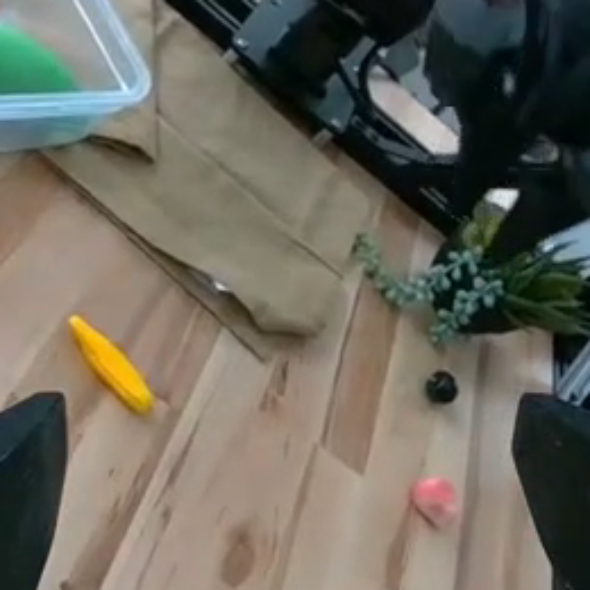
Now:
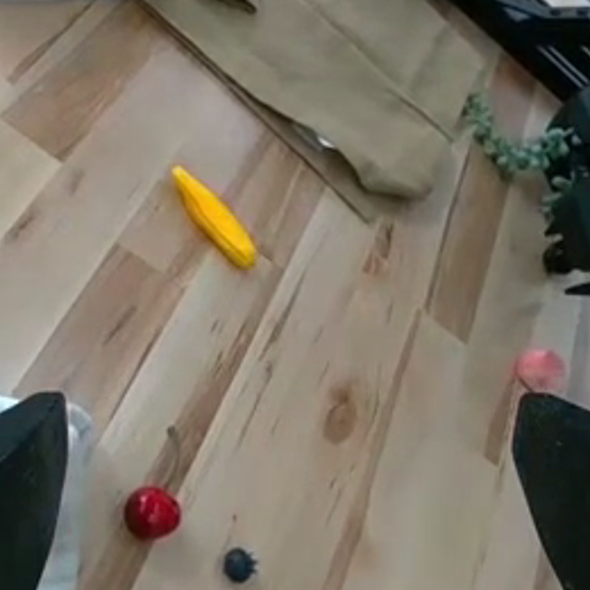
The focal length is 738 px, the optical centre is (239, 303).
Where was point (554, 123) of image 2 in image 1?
[437, 259]
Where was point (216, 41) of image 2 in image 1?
[115, 192]
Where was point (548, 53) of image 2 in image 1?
[429, 194]
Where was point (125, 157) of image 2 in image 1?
[23, 307]
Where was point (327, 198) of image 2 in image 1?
[224, 339]
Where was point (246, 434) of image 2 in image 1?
[142, 583]
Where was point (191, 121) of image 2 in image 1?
[90, 269]
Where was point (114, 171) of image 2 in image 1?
[11, 321]
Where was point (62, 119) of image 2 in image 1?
out of view
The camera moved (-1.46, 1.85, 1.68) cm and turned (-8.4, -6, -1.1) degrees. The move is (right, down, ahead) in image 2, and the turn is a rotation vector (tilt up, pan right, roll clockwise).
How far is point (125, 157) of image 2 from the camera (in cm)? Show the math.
Match in image 1: (23, 307)
Lens distortion: small
Without the rotation = (23, 307) rotated by (8.4, 6, 1.1) degrees = (104, 196)
Shift in y = 196 - 157 = 39 px
Pixels from centre = 196 - 303 = -107 px
Depth = (focal length × move down - pixels from centre × move ahead) / shift = (738 × 1.85 - (-107) × 1.68) / 39 = (1365.3 - (-179.76)) / 39 = 1545.06 / 39 = 39.6 cm
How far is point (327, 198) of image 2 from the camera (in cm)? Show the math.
Match in image 1: (224, 339)
Lens distortion: small
Without the rotation = (224, 339) rotated by (8.4, 6, 1.1) degrees = (302, 231)
Shift in y = 231 - 198 = 33 px
Pixels from centre = 231 - 303 = -72 px
Depth = (focal length × move down - pixels from centre × move ahead) / shift = (738 × 1.85 - (-72) × 1.68) / 33 = (1365.3 - (-120.96)) / 33 = 1486.26 / 33 = 45.0 cm
